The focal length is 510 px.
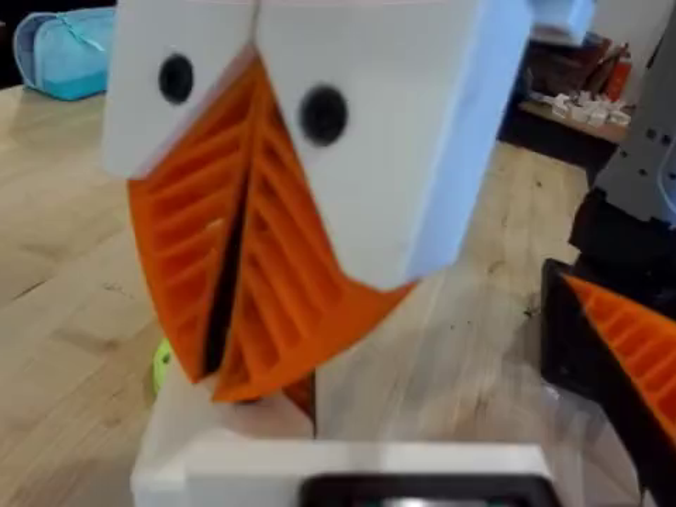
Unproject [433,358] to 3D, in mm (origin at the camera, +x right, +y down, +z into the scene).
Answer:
(77, 85, 419)

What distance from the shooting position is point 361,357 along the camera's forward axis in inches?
15.78

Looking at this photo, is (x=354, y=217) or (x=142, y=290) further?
(x=142, y=290)

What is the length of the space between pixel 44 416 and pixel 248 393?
0.730ft

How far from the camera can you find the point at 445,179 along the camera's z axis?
10.3cm

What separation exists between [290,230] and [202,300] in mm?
41

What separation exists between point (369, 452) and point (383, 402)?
277 mm

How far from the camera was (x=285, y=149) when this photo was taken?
0.400ft

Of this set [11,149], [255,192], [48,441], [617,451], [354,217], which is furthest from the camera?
[11,149]

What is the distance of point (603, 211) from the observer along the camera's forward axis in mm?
450

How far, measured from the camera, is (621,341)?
0.636 ft

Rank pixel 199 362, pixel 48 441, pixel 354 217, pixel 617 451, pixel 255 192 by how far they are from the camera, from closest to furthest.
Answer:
pixel 354 217 → pixel 255 192 → pixel 199 362 → pixel 48 441 → pixel 617 451

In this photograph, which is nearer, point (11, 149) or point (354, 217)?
point (354, 217)

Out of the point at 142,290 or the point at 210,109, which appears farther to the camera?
the point at 142,290

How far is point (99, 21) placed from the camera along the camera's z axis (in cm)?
69.2

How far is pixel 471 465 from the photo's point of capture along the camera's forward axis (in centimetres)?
8.7

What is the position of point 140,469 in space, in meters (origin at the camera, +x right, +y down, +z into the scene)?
(-0.043, 0.047, 0.110)

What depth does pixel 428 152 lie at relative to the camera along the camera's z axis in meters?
0.099

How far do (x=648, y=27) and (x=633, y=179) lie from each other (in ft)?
5.480

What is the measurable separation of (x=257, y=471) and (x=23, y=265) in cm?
37.6

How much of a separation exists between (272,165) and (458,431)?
0.296 metres

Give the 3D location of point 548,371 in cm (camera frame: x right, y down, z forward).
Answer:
(17.1, 9.6, 42.6)

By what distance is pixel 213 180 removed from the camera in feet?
0.466
